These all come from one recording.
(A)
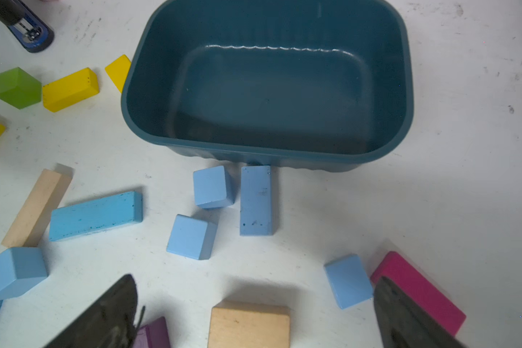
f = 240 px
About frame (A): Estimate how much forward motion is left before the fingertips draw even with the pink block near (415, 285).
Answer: Close to 6.5 cm.
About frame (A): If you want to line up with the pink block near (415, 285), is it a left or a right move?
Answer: For the pink block near (415, 285), it's right.
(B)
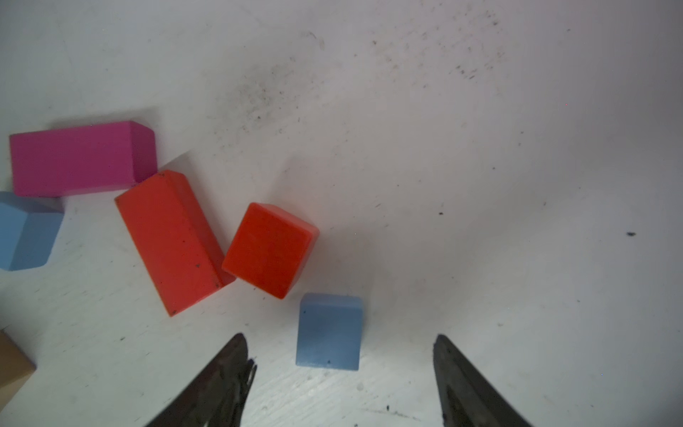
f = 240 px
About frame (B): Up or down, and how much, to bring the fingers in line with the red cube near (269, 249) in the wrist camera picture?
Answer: Nudge it 2.7 cm up.
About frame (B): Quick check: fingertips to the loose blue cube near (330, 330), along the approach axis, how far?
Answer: About 1.6 cm along the axis.
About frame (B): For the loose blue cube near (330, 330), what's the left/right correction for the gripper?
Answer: About 0.6 cm left.
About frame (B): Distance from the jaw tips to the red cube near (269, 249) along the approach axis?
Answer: Estimated 2.4 cm.
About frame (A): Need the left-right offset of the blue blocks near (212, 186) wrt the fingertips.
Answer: Roughly 4.1 cm left for the blue blocks near (212, 186).
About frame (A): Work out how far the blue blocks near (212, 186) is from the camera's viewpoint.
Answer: It's roughly 22.2 cm from the lens.
